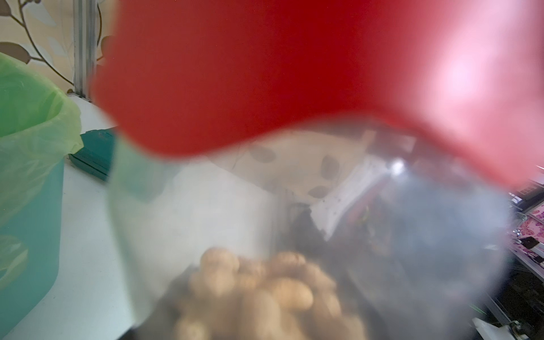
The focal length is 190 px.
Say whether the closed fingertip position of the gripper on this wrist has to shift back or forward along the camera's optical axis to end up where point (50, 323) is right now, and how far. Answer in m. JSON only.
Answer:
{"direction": "forward", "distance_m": 0.146}

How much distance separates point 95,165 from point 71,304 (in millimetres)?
247

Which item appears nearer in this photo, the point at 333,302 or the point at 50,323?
the point at 333,302

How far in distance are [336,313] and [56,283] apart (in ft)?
1.314

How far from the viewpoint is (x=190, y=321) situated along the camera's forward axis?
269mm

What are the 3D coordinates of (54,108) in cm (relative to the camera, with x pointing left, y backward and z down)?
(19.8, -17.2, -5.2)

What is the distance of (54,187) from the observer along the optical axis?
0.171m

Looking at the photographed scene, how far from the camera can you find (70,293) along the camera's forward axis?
0.881ft

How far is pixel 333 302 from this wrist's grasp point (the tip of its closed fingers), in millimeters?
35

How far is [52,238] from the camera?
8.05 inches

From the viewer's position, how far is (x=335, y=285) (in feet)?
1.351

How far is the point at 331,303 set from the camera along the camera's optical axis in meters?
0.068

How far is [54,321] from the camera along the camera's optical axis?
9.59 inches

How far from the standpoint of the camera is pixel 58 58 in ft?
1.737

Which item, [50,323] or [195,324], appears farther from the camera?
[50,323]

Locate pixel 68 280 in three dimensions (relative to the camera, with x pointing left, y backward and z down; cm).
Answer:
(29.7, -27.8, 15.2)

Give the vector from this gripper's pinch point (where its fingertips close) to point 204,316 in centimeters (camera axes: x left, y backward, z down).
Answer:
(2.3, 3.2, -0.4)

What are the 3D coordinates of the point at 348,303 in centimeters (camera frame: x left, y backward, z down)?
(-16.8, -41.4, 27.4)

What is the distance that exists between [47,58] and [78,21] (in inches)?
5.00

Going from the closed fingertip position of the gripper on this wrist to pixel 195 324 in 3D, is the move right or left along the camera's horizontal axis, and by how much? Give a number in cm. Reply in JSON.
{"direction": "left", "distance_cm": 2.4}

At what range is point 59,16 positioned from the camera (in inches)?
19.39

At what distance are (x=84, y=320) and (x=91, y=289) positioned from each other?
38 mm

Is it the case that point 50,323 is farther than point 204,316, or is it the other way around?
point 50,323

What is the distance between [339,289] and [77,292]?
45.9cm

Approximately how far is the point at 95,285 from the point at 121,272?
3.3 centimetres
